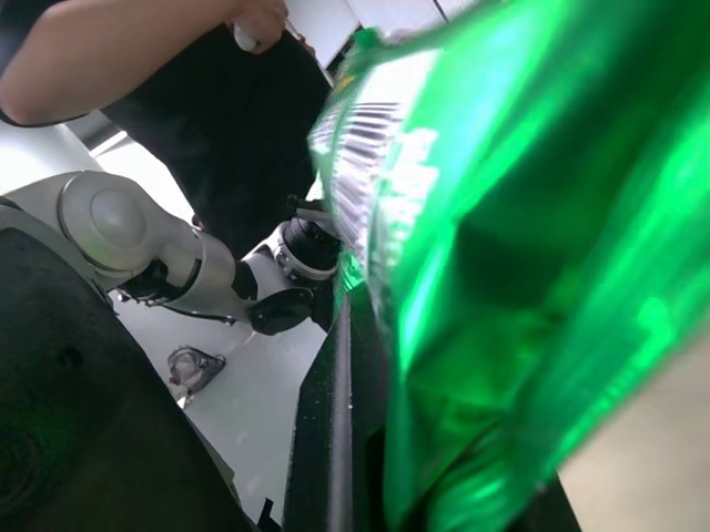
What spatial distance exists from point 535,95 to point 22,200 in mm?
285

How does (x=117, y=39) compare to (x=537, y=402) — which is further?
(x=117, y=39)

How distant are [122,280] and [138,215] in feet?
0.150

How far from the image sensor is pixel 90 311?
0.222 metres

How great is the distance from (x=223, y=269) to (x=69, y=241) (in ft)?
0.398

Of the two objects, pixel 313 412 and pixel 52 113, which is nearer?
pixel 313 412

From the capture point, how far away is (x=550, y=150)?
0.050 m

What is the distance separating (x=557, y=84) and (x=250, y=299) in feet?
1.206

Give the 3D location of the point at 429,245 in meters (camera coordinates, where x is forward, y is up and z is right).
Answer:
(0.067, 0.003, 0.012)

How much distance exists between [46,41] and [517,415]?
55.6 cm

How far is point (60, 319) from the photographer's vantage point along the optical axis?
0.670ft

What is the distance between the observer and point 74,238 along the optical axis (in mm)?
256

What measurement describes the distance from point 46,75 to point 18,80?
0.030 m

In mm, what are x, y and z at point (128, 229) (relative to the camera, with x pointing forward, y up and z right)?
(281, 22, -144)

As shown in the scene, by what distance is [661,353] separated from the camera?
0.041 metres

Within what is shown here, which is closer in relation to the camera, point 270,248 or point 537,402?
point 537,402

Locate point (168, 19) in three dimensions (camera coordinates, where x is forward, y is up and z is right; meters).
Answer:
(0.447, 0.254, -0.190)

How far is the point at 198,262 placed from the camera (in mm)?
336

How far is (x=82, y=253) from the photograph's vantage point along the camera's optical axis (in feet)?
0.858

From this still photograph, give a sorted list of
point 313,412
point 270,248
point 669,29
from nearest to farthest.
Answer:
point 669,29
point 313,412
point 270,248

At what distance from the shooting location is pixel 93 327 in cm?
21.7

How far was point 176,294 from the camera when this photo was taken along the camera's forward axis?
13.02 inches

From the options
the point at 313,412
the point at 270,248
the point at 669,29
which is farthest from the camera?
the point at 270,248
